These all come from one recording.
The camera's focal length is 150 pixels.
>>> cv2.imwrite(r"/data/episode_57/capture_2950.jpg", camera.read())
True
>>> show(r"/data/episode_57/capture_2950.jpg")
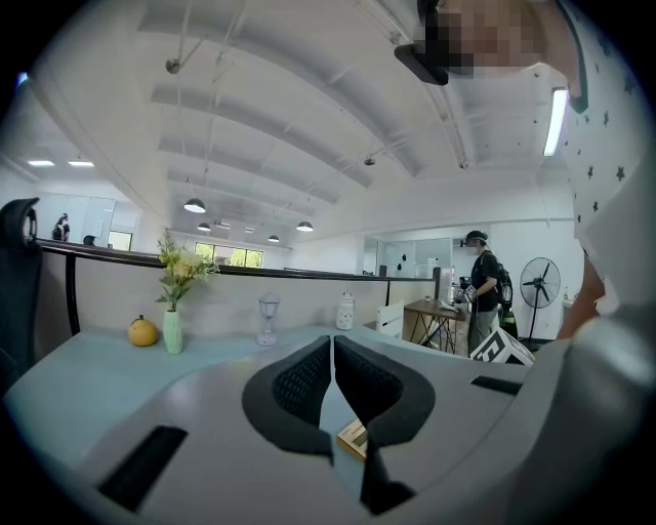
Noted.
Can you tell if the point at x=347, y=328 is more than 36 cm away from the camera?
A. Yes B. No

A.

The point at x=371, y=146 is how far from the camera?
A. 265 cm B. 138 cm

A.

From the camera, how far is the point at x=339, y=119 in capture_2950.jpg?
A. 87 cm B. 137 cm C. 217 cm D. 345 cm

C.

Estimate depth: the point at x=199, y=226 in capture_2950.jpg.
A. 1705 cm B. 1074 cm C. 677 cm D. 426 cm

D.

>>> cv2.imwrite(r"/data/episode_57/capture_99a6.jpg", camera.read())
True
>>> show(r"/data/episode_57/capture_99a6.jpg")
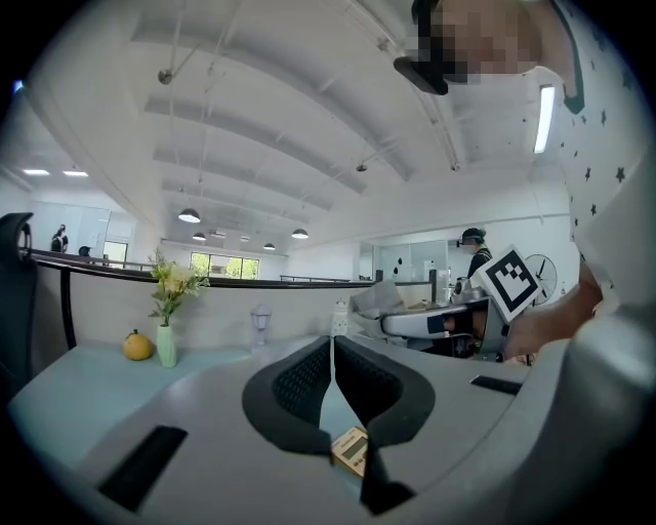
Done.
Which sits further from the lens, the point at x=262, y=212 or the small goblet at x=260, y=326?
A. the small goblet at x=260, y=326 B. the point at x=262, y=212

B.

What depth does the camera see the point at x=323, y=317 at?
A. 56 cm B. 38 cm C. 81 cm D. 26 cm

C.

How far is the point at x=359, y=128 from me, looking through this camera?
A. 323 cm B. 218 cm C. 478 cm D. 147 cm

B.

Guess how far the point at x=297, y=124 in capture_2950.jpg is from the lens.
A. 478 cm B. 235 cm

B.

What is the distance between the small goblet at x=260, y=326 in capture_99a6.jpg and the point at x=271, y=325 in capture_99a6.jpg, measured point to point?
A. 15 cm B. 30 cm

A.

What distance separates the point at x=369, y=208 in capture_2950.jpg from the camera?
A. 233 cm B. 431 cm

B.

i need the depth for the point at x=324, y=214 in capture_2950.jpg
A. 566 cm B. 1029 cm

A.

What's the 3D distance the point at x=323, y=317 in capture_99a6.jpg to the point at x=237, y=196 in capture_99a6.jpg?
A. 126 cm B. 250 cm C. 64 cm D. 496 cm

D.

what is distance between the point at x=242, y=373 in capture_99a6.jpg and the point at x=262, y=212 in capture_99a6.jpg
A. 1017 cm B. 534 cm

B.

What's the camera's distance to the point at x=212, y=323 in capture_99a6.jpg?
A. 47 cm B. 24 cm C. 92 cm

A.

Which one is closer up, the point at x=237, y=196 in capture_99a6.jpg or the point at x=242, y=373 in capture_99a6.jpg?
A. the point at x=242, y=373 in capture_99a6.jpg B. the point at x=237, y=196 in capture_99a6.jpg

A.

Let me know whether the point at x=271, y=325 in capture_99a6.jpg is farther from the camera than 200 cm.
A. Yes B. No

B.

